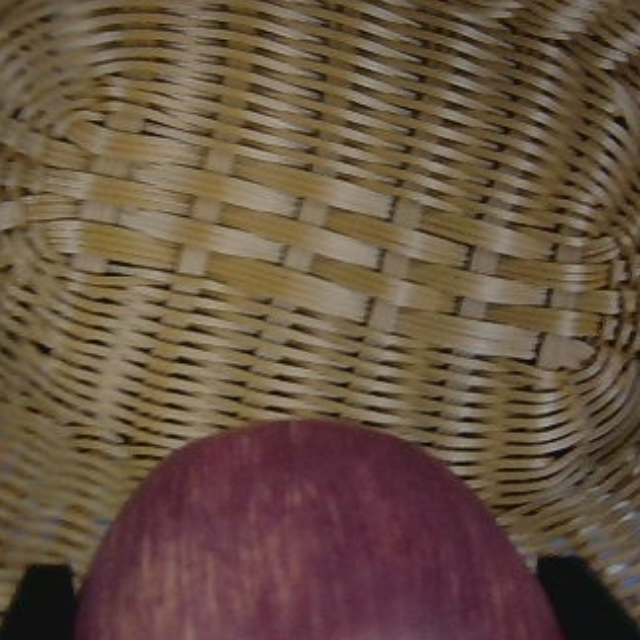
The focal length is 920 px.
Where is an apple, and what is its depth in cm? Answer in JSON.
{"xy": [301, 579], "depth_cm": 12.2}
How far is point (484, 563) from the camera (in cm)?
12.8
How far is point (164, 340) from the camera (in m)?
0.278
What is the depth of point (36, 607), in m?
0.134
